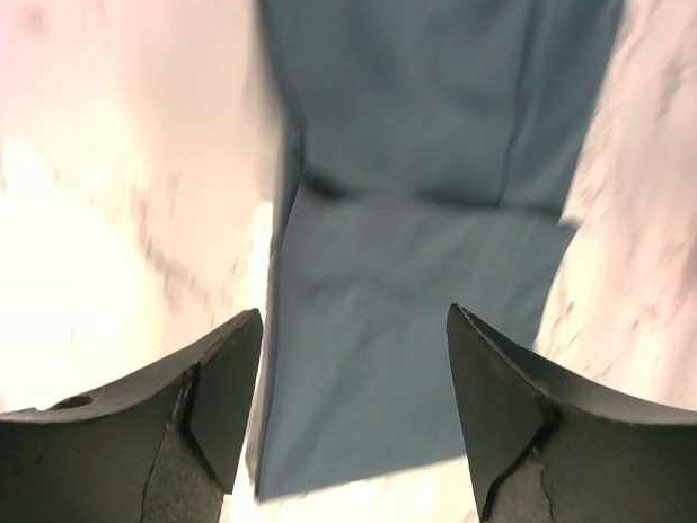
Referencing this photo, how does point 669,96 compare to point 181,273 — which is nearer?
point 181,273

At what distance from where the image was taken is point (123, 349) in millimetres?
240

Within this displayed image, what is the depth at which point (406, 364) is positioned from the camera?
33.8 centimetres

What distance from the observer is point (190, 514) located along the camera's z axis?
3.45 inches

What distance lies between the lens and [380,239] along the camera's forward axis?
0.288 metres

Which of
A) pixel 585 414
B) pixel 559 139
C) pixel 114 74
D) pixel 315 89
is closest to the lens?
pixel 585 414

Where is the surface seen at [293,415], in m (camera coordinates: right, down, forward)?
(-0.038, 0.107, 0.307)

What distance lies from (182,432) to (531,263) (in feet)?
1.097

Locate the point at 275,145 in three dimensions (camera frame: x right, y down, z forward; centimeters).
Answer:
(-3.9, -6.2, 23.9)

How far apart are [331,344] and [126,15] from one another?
213 millimetres

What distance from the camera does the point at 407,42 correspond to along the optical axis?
0.251 metres

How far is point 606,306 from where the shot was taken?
435 mm

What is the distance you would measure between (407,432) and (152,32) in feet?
1.073

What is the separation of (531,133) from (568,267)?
137 millimetres

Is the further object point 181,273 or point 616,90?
point 616,90

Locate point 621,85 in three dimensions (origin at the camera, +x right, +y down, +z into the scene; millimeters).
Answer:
(215, -139, 339)

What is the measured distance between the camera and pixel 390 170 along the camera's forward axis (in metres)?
0.274

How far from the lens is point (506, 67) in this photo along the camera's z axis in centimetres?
28.6

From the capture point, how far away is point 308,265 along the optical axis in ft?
0.892

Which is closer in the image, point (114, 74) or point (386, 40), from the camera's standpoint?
point (114, 74)

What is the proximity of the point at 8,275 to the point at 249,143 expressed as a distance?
5.06 inches

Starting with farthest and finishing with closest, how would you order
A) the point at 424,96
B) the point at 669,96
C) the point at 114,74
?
the point at 669,96 > the point at 424,96 > the point at 114,74

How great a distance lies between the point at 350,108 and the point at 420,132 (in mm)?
51
